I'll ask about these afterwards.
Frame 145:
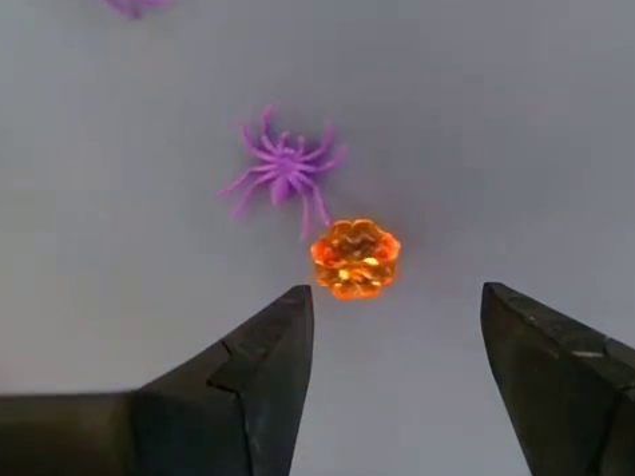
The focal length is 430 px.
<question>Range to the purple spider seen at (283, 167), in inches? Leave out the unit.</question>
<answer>4.5</answer>
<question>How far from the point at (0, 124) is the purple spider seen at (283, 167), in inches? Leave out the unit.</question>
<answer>2.8</answer>
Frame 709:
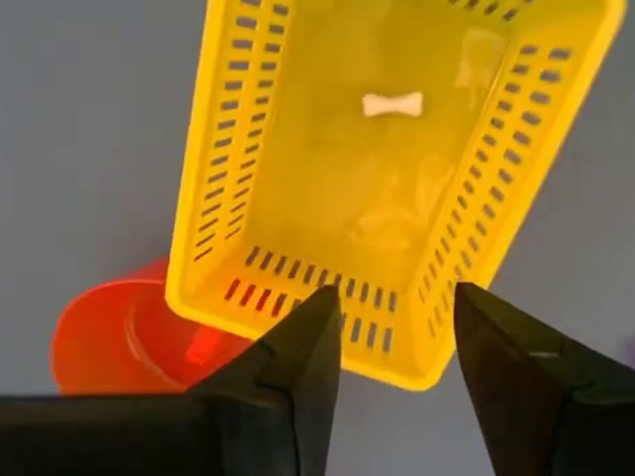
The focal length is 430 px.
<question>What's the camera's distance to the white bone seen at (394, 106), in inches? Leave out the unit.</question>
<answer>7.1</answer>
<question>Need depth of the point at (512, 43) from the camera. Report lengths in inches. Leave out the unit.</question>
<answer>6.5</answer>
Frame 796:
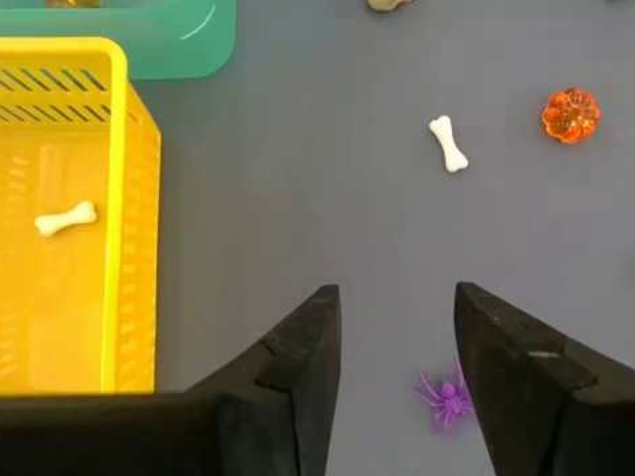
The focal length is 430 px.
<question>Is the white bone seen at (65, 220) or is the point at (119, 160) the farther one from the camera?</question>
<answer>white bone seen at (65, 220)</answer>
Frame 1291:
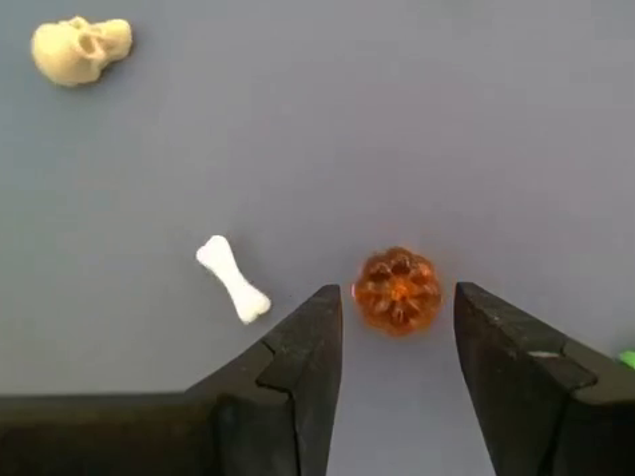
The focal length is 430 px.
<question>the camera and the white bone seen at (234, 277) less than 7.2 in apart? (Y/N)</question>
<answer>Y</answer>
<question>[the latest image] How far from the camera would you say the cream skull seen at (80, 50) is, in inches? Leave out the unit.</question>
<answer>4.6</answer>
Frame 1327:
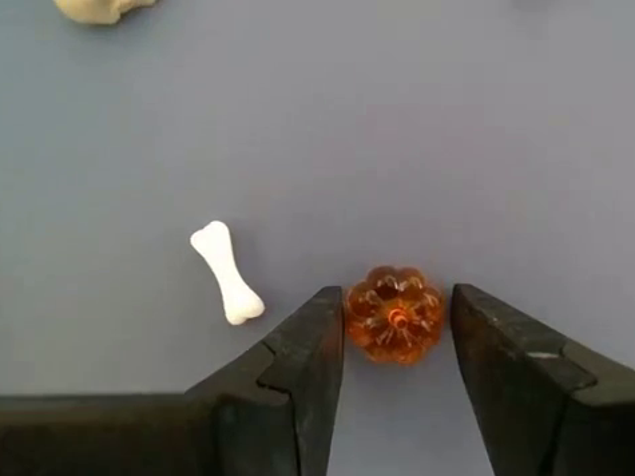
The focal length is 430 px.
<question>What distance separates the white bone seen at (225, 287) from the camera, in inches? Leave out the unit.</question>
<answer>4.2</answer>
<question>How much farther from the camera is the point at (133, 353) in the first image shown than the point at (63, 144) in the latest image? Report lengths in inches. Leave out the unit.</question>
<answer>1.2</answer>
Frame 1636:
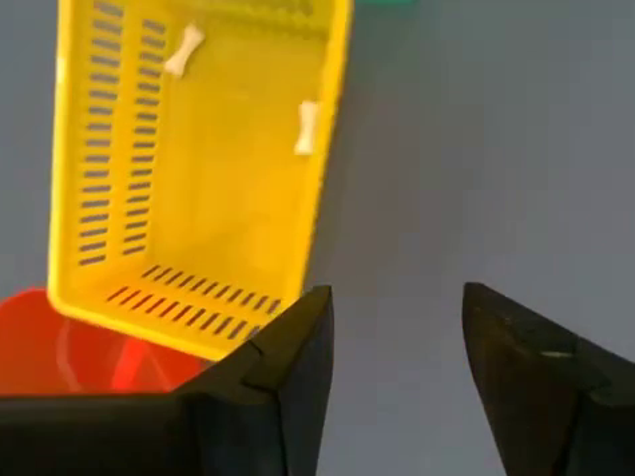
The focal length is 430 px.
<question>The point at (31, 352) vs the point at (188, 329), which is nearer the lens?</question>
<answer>point at (188, 329)</answer>
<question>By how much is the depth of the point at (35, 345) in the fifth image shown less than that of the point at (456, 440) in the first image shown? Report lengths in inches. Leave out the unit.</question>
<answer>1.6</answer>
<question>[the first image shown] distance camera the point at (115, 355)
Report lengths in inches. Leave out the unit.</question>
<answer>5.7</answer>
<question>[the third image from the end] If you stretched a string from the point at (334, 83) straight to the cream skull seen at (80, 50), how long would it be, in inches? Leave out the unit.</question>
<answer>2.6</answer>
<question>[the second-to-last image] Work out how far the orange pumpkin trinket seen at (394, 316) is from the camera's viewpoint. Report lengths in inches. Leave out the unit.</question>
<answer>3.9</answer>
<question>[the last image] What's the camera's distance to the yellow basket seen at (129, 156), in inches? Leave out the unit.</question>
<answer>8.6</answer>
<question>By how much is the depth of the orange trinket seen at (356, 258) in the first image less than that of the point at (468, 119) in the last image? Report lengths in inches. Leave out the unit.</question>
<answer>3.0</answer>
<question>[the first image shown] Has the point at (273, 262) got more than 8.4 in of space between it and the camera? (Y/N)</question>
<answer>N</answer>
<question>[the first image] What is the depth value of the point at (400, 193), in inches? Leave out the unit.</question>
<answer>4.5</answer>
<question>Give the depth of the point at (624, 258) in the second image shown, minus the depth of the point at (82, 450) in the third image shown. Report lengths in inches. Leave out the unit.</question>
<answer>6.1</answer>
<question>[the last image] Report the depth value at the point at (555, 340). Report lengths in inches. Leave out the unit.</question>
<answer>2.8</answer>
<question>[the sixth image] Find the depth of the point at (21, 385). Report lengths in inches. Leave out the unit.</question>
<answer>10.2</answer>
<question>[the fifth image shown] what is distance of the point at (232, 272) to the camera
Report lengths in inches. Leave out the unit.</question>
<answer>4.2</answer>
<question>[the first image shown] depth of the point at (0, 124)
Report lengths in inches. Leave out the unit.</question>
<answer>4.5</answer>
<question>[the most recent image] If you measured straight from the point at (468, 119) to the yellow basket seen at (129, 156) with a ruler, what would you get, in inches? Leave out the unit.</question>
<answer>6.4</answer>
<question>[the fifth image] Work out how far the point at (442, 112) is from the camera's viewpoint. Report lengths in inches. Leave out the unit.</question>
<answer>4.2</answer>
